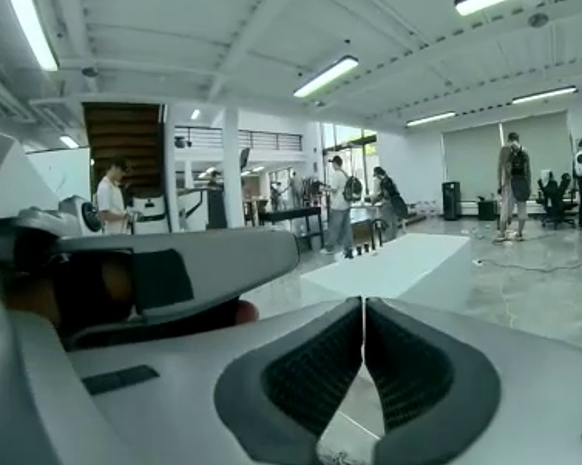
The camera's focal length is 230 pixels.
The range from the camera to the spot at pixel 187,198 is 3.95 metres.
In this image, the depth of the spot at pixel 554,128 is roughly 2.34 metres.
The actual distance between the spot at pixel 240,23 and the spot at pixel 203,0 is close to 0.48 metres.
